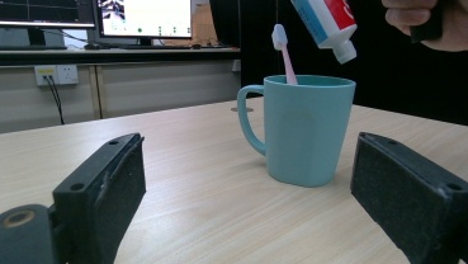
Operator: teleop here, will the mug near (303, 131) fit between the pads at 3 in open? Answer yes or no.
Robot: no
Operator: What's the depth to the toothbrush near (279, 37) (inches)? Reply in plain English.
Robot: 12.6 in from the camera.
